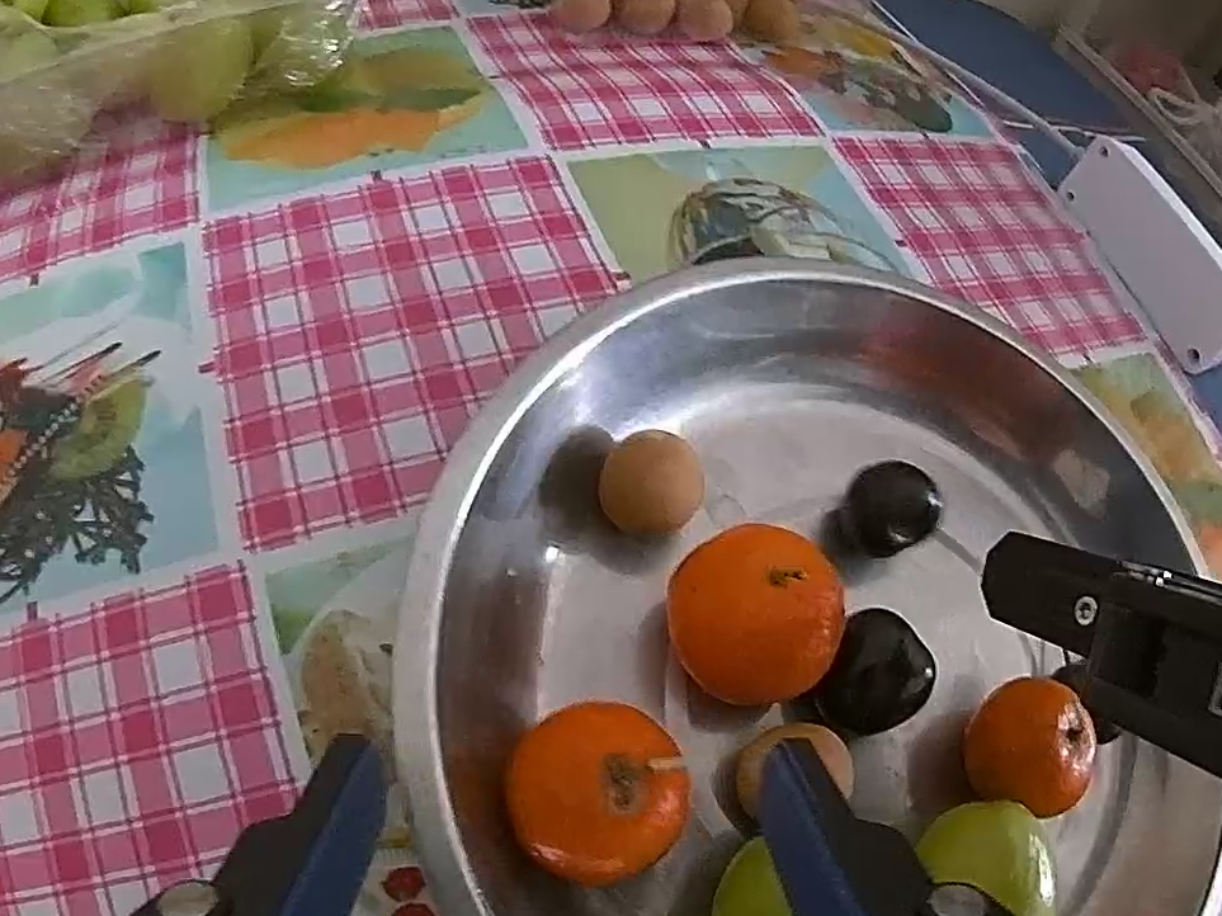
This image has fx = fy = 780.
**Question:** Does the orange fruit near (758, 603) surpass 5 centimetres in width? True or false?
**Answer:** False.

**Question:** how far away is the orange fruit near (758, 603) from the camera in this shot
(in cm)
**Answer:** 15.9

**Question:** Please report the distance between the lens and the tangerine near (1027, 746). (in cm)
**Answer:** 15.9

